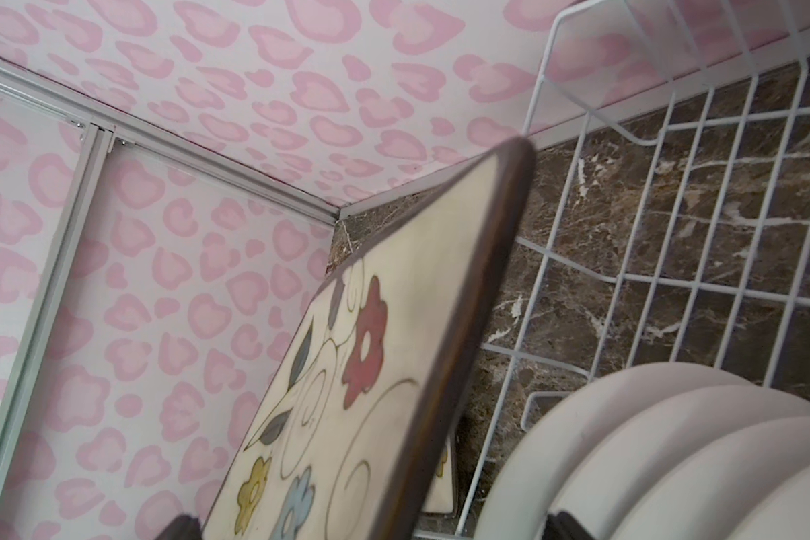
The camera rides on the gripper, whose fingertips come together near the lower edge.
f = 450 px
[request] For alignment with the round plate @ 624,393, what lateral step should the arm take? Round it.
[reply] To line the gripper up with the round plate @ 624,393, it needs to move 0.11 meters to the right.
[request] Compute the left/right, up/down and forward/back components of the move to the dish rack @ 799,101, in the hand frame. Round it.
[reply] Your fingertips get to the dish rack @ 799,101 if you move the hand 0.29 meters to the right, 0.05 meters up and 0.26 meters forward.
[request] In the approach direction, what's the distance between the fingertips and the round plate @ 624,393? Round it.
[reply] Moving straight along its axis, the tool tip reaches the level of the round plate @ 624,393 after 0.09 meters.
